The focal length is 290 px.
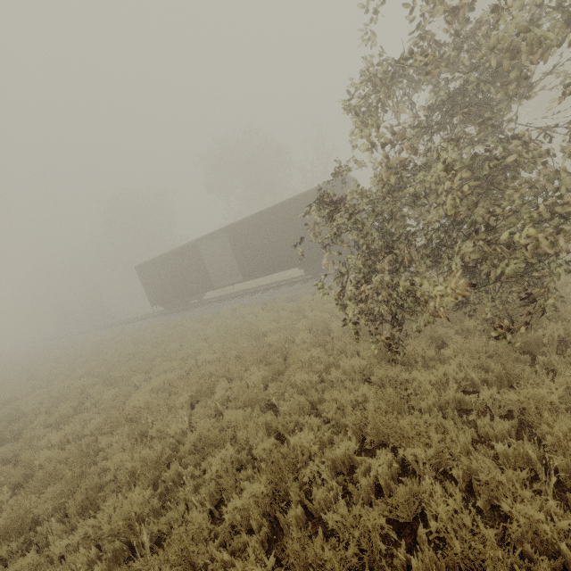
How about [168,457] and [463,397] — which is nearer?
[463,397]

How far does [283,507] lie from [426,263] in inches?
196

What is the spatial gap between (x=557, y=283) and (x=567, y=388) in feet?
14.4

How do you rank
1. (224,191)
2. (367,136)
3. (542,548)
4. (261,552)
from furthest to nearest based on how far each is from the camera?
(224,191) → (367,136) → (261,552) → (542,548)

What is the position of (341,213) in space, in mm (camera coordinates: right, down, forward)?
(1396, -1798, 7148)

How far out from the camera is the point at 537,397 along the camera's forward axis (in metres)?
3.81

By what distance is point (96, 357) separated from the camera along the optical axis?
730 inches

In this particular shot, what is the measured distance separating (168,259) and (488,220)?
20797mm

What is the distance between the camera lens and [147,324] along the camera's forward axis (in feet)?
81.1

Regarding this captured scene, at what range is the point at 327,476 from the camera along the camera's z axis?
4.16 meters

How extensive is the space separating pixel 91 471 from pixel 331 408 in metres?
5.22

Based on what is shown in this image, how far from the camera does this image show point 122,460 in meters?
5.81

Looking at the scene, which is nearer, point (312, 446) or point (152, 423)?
point (312, 446)

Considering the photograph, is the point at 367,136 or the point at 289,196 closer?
the point at 367,136

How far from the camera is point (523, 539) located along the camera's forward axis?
274cm

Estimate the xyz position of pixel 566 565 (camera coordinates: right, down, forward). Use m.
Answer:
(2.55, 2.54, 2.60)

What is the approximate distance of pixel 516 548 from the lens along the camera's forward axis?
112 inches

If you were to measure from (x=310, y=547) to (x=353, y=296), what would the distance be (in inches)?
194

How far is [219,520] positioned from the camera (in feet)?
14.1

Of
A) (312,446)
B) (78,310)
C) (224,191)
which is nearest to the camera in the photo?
(312,446)

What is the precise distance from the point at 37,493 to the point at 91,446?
130cm
